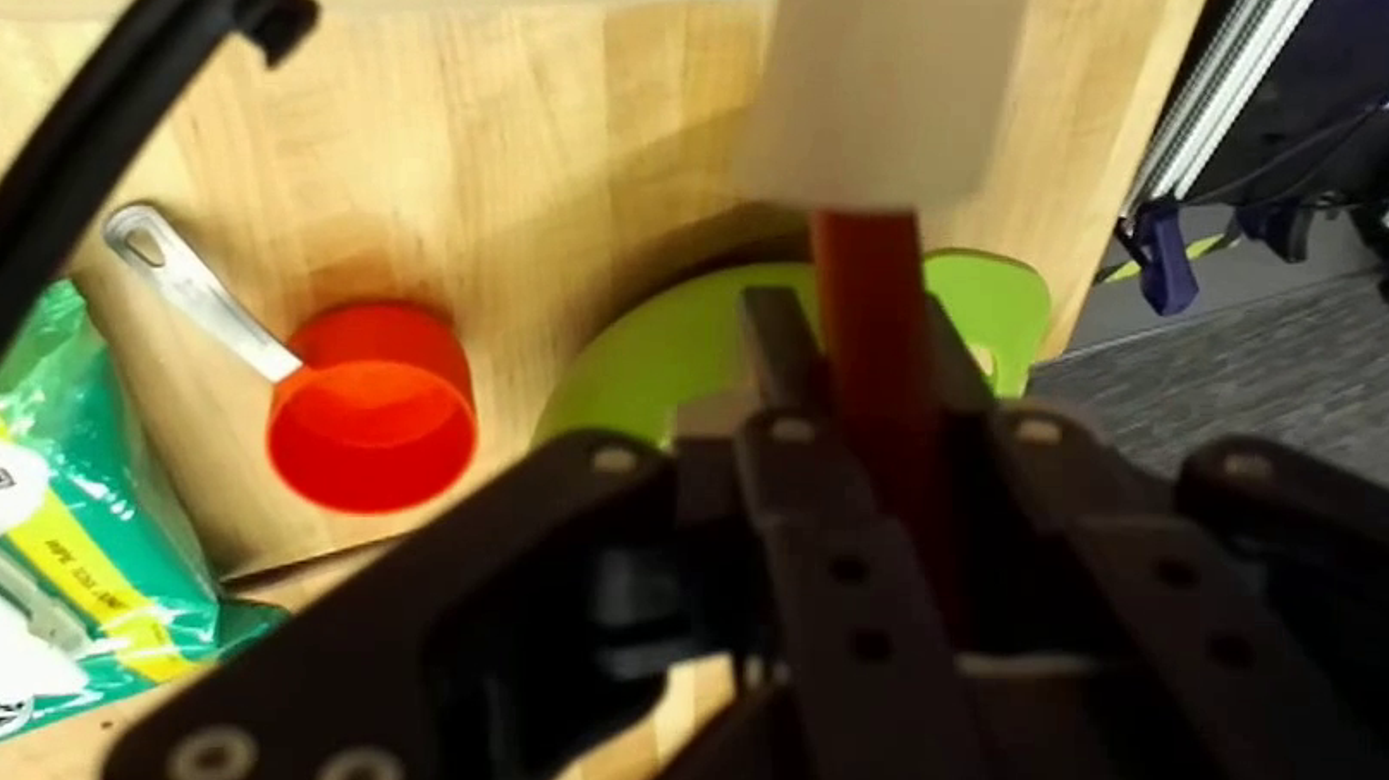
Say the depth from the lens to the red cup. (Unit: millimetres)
463 mm
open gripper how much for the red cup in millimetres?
72 mm
